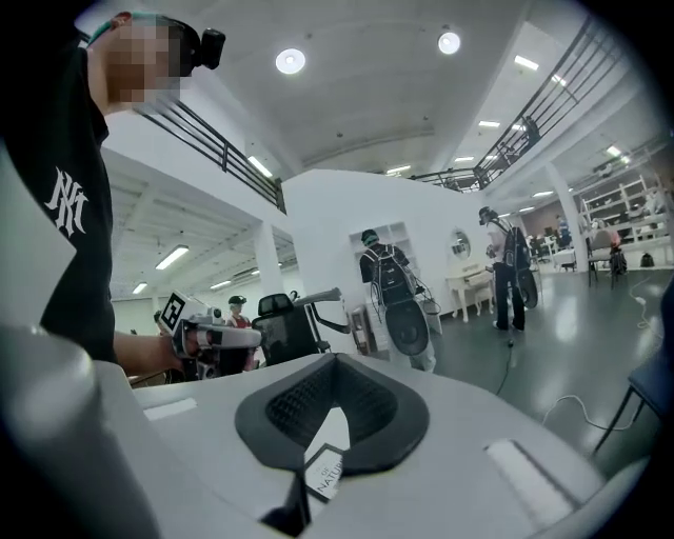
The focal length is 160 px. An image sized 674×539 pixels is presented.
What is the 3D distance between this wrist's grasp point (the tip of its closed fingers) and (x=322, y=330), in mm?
1588

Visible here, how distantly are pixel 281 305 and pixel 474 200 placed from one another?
3782mm

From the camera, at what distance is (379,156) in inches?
184.65

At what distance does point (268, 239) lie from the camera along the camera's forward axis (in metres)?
2.224

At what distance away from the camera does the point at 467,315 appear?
2084 millimetres

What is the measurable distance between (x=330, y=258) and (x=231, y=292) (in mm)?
3937

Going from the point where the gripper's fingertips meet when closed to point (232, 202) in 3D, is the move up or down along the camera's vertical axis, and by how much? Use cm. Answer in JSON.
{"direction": "up", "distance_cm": 86.3}

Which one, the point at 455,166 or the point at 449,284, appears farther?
the point at 455,166

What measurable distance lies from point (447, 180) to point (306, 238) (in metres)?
4.349

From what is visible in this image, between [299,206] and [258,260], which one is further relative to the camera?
[299,206]

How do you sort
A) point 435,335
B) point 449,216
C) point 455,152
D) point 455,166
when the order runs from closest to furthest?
point 435,335 → point 449,216 → point 455,152 → point 455,166

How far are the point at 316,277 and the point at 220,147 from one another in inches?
100.75

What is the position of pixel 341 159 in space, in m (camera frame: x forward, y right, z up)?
(4.612, 0.169, 3.647)

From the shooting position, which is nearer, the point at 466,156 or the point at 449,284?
the point at 449,284

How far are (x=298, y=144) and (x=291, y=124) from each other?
69.4 cm

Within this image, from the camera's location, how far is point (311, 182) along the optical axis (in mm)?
2862

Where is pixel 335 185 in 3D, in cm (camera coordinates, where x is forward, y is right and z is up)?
(276.0, -2.2, 157.8)

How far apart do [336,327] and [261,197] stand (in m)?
2.228

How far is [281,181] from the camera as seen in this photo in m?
3.359

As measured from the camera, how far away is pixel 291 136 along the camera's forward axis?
11.126 feet

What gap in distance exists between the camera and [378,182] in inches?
103.43

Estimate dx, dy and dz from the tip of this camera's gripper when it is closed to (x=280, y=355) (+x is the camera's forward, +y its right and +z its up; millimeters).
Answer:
(1269, -526, -756)

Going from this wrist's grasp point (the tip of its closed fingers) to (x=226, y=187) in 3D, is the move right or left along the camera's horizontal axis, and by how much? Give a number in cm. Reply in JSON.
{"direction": "left", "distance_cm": 129.9}

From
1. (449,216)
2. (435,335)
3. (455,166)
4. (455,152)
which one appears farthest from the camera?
(455,166)

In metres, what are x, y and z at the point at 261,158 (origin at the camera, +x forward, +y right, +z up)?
(3.531, -2.006, 3.013)

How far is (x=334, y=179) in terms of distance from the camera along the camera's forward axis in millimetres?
2769

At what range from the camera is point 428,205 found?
98.54 inches
